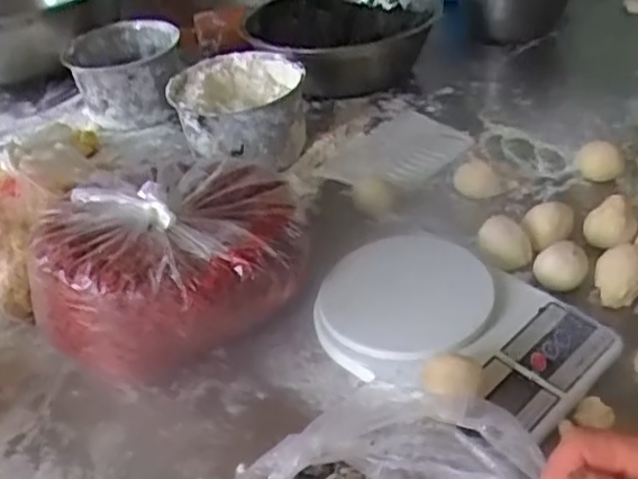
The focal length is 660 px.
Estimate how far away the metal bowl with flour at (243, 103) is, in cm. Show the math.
Endpoints: (166, 99), (303, 100)
Actual size: about 16.1 cm
Size in the image = sqrt((303 - 166)^2 + (100 - 99)^2) = 137 px
Depth = focal length * actual size / size in the image = 660 * 16.1 / 137 = 77.6 cm
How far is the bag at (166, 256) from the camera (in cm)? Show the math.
Endpoints: (27, 269), (302, 269)
Actual size: about 23.2 cm
Size in the image = 302 - 27 = 275 px
Depth = focal length * actual size / size in the image = 660 * 23.2 / 275 = 55.7 cm
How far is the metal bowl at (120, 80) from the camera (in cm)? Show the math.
Endpoints: (61, 61), (180, 61)
Actual size: about 16.3 cm
Size in the image = 180 - 61 = 119 px
Depth = focal length * actual size / size in the image = 660 * 16.3 / 119 = 90.4 cm
